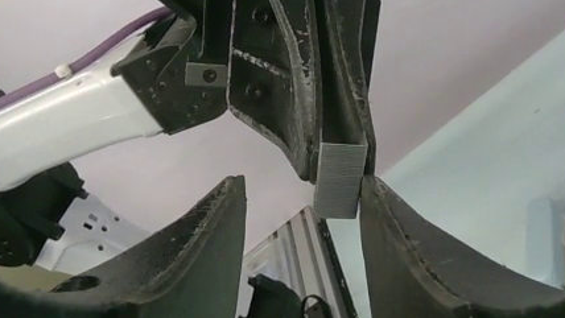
State whether the staples appears left or right of the gripper.
Right.
Compute the depth of the staples in camera coordinates. (Unit: mm)
~157 mm.
